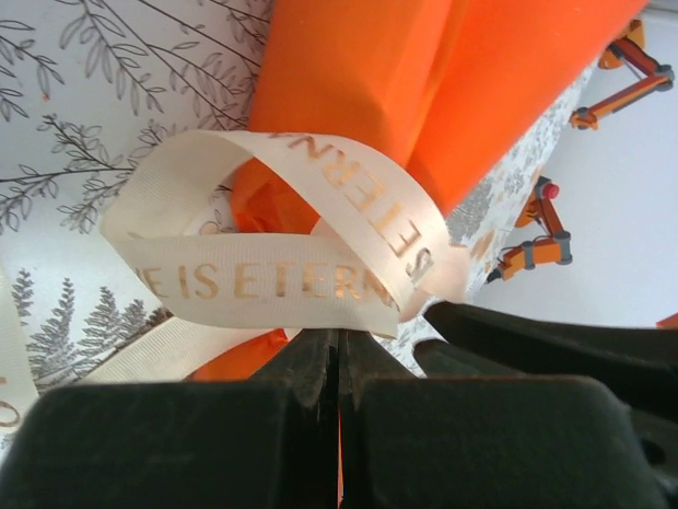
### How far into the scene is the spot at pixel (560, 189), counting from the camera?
About 70 cm from the camera.

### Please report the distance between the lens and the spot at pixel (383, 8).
Roughly 11 cm from the viewpoint.

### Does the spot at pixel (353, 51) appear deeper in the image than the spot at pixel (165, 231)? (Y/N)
N

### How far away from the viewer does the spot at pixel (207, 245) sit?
Roughly 11 cm from the viewpoint.

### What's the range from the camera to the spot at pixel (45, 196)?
About 11 cm from the camera.

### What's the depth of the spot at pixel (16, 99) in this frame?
10 cm, roughly.

